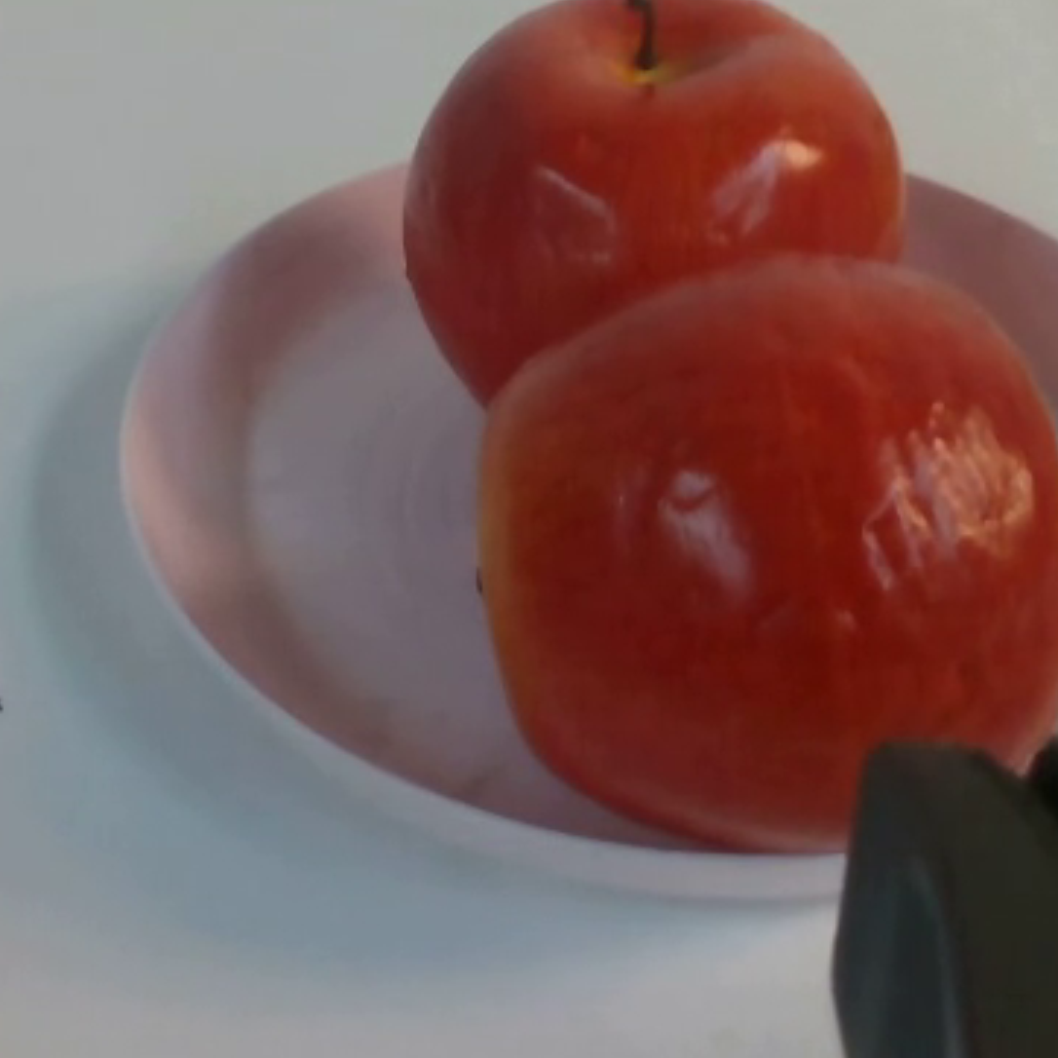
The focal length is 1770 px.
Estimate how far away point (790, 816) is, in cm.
22.0
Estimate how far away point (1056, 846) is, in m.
0.095
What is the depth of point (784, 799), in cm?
21.8
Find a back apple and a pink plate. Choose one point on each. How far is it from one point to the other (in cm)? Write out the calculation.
Back apple: at (638, 138), depth: about 26.4 cm
Pink plate: at (302, 431), depth: about 32.5 cm
Gap in the image plane: about 6.5 cm
Depth gap = 32.5 - 26.4 = 6.1 cm
Distance = sqrt(gap in the image plane^2 + depth gap^2) = sqrt(6.5^2 + 6.1^2) = 8.9 cm
